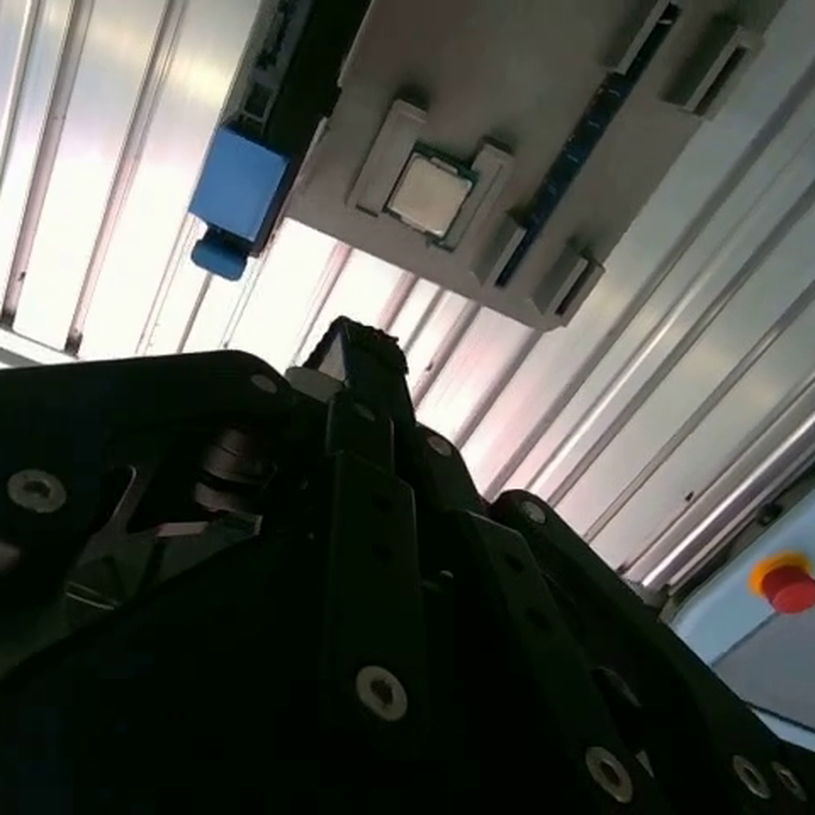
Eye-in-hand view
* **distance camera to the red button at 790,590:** 39.7 cm.
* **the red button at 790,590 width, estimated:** 3.0 cm.
